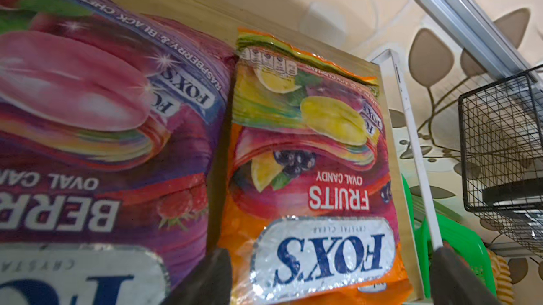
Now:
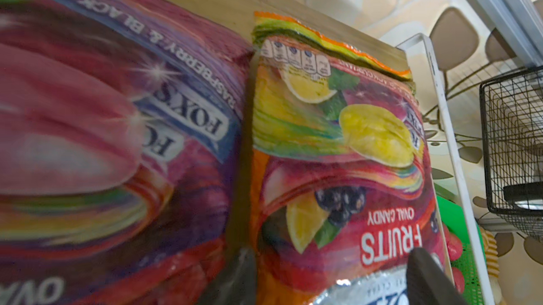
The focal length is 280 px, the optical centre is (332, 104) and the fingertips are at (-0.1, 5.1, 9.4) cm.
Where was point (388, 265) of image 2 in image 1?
[333, 214]
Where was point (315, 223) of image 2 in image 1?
[272, 172]
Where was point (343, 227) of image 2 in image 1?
[294, 178]
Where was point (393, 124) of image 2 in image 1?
[348, 113]
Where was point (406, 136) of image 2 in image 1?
[360, 123]
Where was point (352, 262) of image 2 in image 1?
[300, 204]
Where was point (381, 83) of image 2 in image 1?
[342, 83]
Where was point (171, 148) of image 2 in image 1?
[170, 108]
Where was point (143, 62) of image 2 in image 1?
[155, 53]
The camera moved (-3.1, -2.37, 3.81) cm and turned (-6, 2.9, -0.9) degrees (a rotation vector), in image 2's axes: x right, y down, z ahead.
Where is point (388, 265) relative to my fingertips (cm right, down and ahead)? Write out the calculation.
In image 1: (333, 214)
Lens distortion: small
Corrected for the turn = (333, 214) rotated by (6, -2.9, 0.9) degrees = (318, 181)
Parallax in y = 181 − 265 = -84 px
Pixels from centre = 181 − 104 = 77 px
Depth = (focal length × move down − pixels from centre × move ahead) ÷ parallax = (280 × (-2.37) − 77 × 3.81) ÷ (-84) = (-663.6 − 293.37) ÷ (-84) = -956.97 ÷ (-84) = 11.4 cm
Right of the camera ≈ 2.3 cm
Down from the camera ≈ 6.2 cm
Offset = (right, down, depth) − fingertips = (2.3, 6.2, 11.4) − (-0.1, 5.1, 9.4) = (2.4, 1.1, 2.0) cm
Is that point where the fingertips would close? no
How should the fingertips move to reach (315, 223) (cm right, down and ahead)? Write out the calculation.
In image 1: (272, 172)
Lens distortion: small
Corrected for the turn = (272, 172) rotated by (6, -2.9, 0.9) degrees = (257, 141)
Parallax in y = 141 − 223 = -82 px
Pixels from centre = 141 − 104 = 37 px
Depth = (focal length × move down − pixels from centre × move ahead) ÷ parallax = (280 × (-2.37) − 37 × 3.81) ÷ (-82) = (-663.6 − 140.97) ÷ (-82) = -804.57 ÷ (-82) = 9.8 cm
Right of the camera ≈ -0.6 cm
Down from the camera ≈ 3.9 cm
Offset = (right, down, depth) − fingertips = (-0.6, 3.9, 9.8) − (-0.1, 5.1, 9.4) = (-0.5, -1.2, 0.4) cm
Is that point where the fingertips would close? maybe
